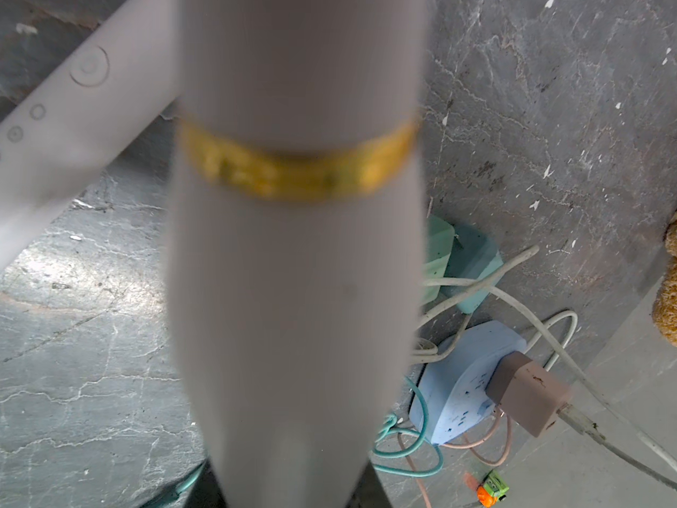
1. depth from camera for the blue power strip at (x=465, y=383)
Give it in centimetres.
29.7 centimetres
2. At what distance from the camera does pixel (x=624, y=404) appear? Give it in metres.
0.672 metres
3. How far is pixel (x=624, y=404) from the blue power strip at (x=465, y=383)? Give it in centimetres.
54.4 centimetres
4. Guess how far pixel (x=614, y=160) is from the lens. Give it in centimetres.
34.1 centimetres
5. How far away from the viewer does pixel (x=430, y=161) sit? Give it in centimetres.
20.4 centimetres
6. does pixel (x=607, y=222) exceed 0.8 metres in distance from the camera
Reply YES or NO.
NO
